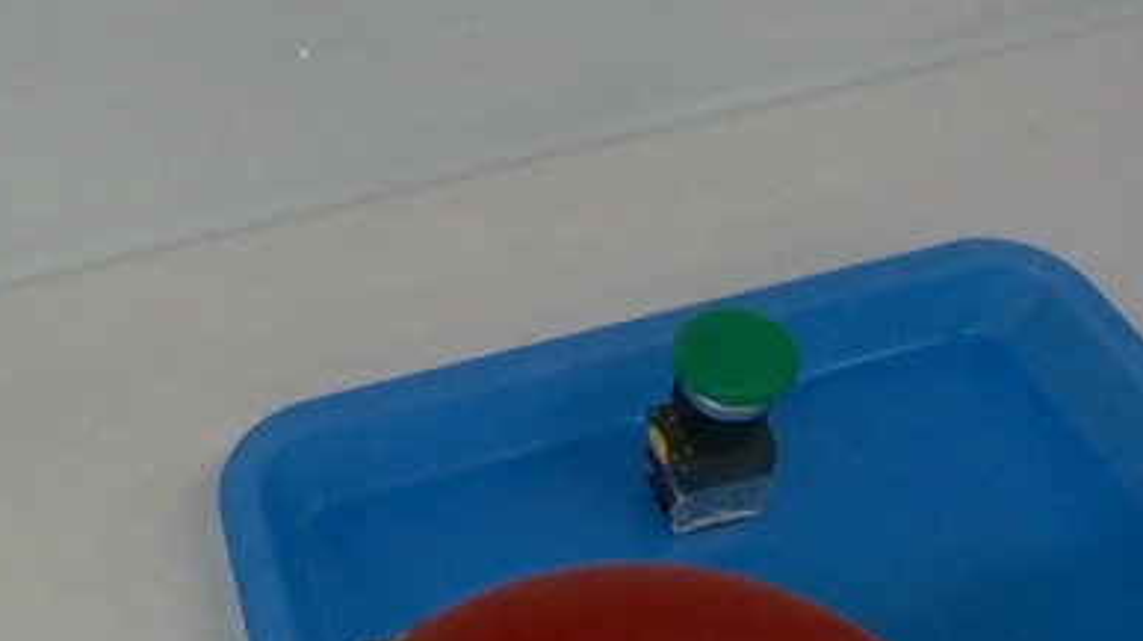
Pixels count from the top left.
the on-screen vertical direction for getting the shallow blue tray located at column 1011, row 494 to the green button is up
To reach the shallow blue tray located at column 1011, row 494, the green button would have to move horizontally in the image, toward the right.
